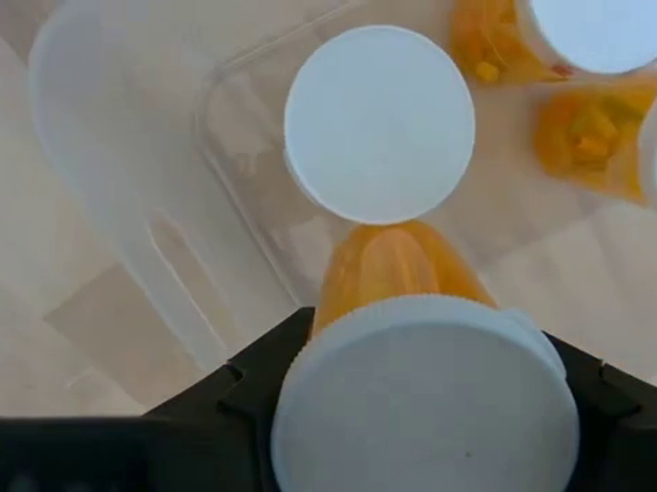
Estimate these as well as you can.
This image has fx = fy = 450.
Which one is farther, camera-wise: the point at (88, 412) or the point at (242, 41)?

the point at (88, 412)

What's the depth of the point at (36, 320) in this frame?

18.6cm

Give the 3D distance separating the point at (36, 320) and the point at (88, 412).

4.6cm

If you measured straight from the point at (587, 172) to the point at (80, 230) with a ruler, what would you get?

18.5cm

